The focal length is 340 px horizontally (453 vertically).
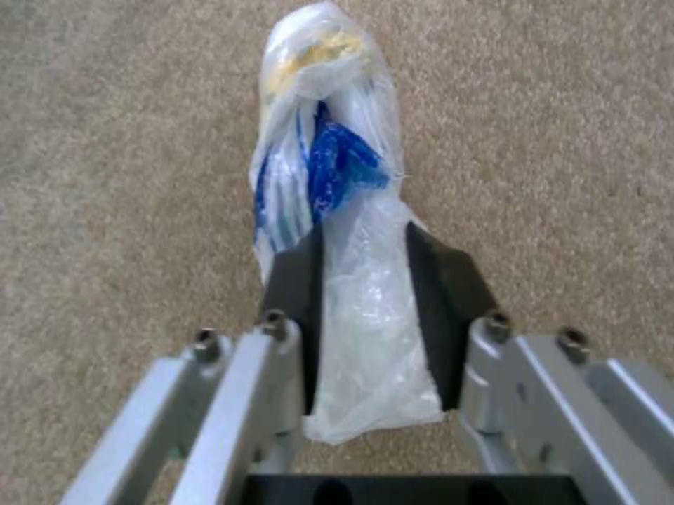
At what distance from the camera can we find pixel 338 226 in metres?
0.132

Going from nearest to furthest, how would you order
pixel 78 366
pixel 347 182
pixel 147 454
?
pixel 147 454 < pixel 347 182 < pixel 78 366

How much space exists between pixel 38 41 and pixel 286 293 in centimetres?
24.8

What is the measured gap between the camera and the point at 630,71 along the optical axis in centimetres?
20.4

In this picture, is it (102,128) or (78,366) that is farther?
(102,128)

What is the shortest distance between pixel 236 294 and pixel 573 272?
173 millimetres

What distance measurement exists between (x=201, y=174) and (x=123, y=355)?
0.269ft

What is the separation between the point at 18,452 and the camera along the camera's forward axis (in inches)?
6.27

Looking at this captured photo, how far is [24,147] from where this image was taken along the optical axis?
0.202 metres

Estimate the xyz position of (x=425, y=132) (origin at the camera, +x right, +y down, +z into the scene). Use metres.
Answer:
(0.050, -0.052, 0.197)

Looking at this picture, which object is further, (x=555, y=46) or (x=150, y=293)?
(x=555, y=46)

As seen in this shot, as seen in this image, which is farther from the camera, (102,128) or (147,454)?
(102,128)

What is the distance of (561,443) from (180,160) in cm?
20.0

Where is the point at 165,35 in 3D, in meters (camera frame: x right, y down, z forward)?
(-0.113, -0.105, 0.219)

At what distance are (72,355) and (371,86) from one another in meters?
0.176

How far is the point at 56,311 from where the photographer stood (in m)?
0.176

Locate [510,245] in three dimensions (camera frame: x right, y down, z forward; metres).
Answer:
(0.089, -0.003, 0.179)

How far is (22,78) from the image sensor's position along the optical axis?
214 mm

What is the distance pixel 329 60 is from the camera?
136mm

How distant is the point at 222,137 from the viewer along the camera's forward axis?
19.9cm

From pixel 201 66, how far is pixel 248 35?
0.033 metres

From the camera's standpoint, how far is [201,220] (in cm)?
18.6

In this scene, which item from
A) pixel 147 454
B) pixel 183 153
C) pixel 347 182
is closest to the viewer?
pixel 147 454
